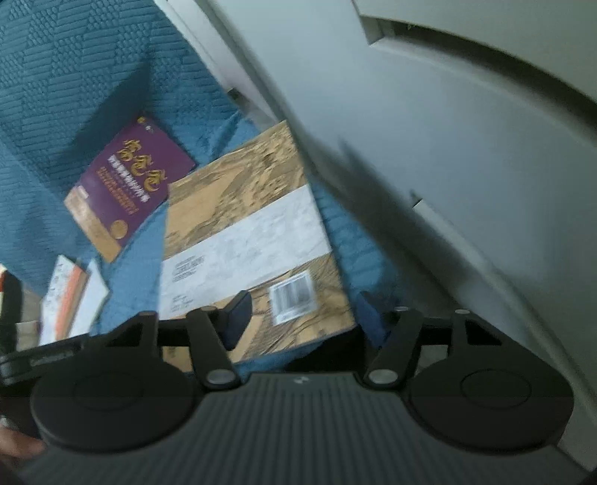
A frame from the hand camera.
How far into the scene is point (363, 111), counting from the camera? 9.9 inches
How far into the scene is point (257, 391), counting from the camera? 2.1 inches
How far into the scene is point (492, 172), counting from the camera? 6.2 inches
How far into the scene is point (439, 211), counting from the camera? 10.2 inches
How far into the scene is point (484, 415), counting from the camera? 1.5 inches
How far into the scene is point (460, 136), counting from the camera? 6.4 inches
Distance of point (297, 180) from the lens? 8.9 inches
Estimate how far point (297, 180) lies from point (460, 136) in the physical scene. 5.3 inches
